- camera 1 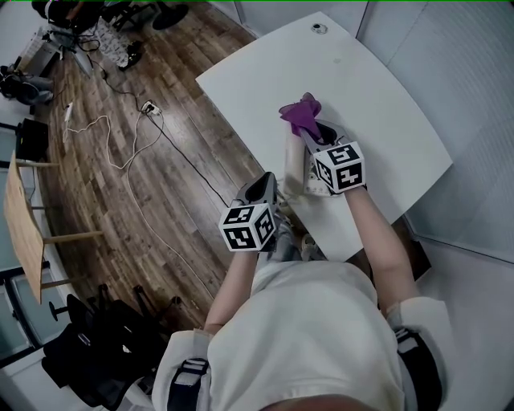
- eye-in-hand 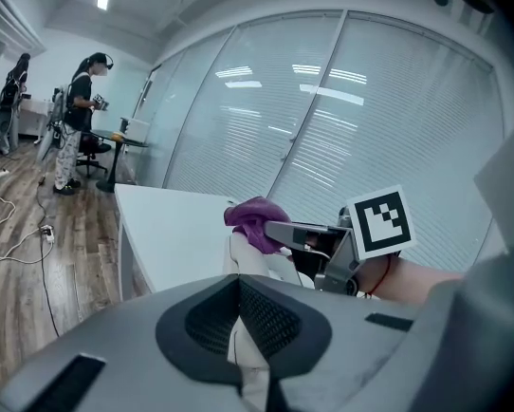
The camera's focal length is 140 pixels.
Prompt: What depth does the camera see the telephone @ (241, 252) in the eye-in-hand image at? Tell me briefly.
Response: 223 millimeters or so.

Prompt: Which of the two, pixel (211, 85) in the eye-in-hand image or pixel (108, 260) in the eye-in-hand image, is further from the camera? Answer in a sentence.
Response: I think pixel (211, 85) in the eye-in-hand image.

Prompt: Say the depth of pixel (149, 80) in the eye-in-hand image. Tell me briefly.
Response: Approximately 2120 millimeters.

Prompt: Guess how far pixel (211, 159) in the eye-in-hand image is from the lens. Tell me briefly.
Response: 967 millimeters.

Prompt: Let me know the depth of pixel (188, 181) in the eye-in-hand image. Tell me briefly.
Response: Close to 1084 millimeters.

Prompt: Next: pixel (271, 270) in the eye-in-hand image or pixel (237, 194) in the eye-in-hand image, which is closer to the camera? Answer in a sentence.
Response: It looks like pixel (271, 270) in the eye-in-hand image is nearer.

